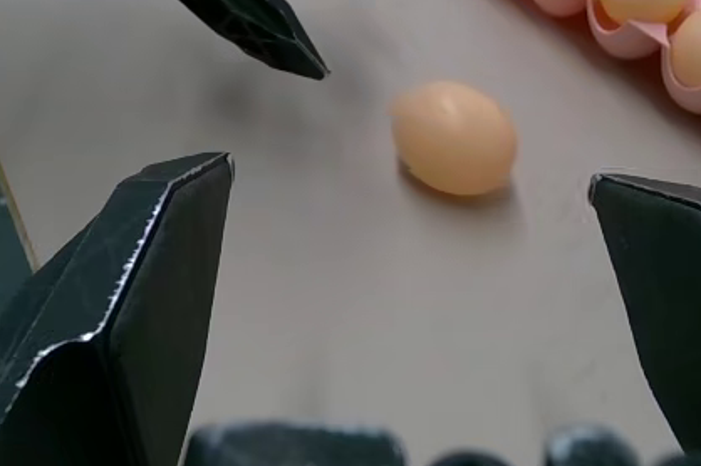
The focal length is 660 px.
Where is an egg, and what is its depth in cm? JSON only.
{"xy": [456, 138], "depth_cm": 23.9}
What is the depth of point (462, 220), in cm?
24.6
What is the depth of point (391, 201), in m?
0.249
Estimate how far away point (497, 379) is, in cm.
19.9
